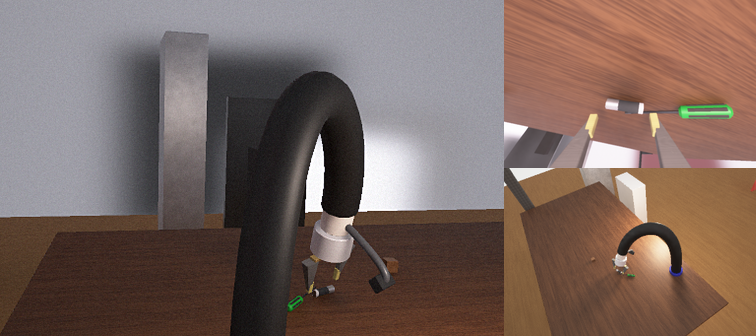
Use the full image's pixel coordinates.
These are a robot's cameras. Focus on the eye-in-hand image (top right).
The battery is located 13 mm from the end effector's fingertips.
